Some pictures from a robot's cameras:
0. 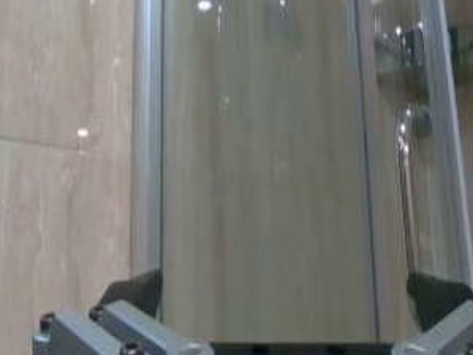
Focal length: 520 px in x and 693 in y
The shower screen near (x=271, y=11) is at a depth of 0.64 meters.
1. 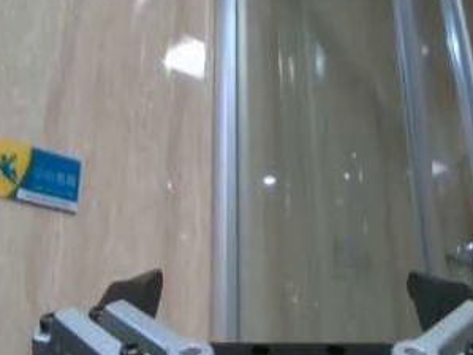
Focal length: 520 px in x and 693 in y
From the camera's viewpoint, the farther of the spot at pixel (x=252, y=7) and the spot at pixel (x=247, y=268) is the spot at pixel (x=252, y=7).
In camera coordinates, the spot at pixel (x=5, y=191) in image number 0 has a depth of 0.66 meters.
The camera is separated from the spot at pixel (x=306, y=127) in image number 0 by 0.57 meters.
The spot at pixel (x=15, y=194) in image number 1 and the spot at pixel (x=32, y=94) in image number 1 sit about 0.12 meters from each other.
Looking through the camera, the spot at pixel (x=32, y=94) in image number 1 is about 0.77 meters away.
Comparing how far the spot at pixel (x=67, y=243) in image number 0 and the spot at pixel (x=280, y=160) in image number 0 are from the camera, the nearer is the spot at pixel (x=280, y=160) in image number 0.
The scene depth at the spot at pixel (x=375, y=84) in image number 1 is 0.71 meters.
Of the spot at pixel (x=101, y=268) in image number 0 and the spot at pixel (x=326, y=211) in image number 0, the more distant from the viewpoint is the spot at pixel (x=101, y=268) in image number 0.
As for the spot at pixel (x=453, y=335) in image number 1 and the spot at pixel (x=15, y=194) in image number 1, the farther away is the spot at pixel (x=15, y=194) in image number 1.
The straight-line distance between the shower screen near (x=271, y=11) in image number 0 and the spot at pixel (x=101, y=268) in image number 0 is 0.35 meters.
